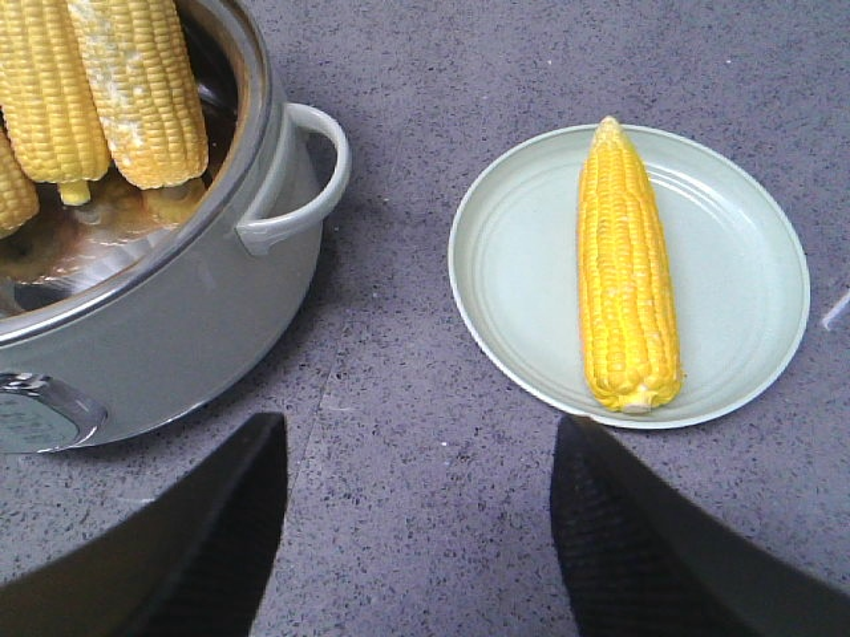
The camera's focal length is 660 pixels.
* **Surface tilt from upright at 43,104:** 42 degrees
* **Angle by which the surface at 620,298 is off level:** 19 degrees
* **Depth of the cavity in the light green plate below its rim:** 0.02 metres
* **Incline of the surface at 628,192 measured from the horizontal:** 5 degrees
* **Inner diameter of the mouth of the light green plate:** 0.19 metres
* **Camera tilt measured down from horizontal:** 63 degrees
